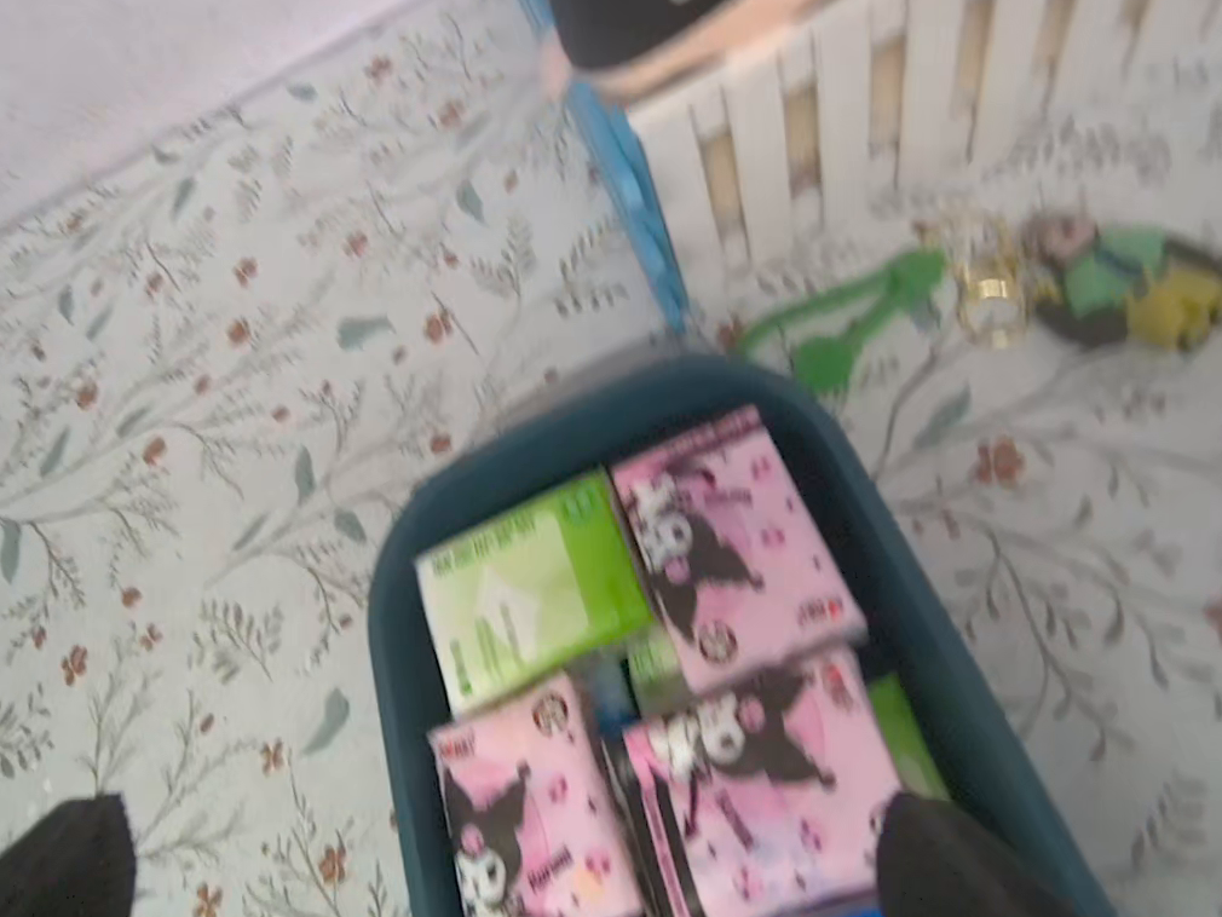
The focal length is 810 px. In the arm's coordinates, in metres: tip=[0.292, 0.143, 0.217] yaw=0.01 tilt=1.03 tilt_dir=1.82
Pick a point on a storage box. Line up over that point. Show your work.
Storage box: at (395, 684)
Going straight down, the gripper lands at: (710, 871)
Error right in the picture ≈ -0.094 m
Error up in the picture ≈ 0.049 m
Picture right, in the arm's axes = (cos(yaw), sin(yaw)) = (cos(0.01), sin(0.01)) = (1.000, 0.010)
Picture up, in the arm's axes = (-sin(yaw), cos(yaw)) = (-0.010, 1.000)
Move = error right × picture right + error up × picture up = -0.094 × (1.000, 0.010) + 0.049 × (-0.010, 1.000) = (-0.094, 0.048) m
Target = tip + move = (0.292, 0.143) + (-0.094, 0.048) = (0.198, 0.191) m
Distance to move = √((-0.094)² + 0.048²) = 0.106 m
Lined up before moving (within 0.02 m)? 0.106 ≥ 0.02, so no
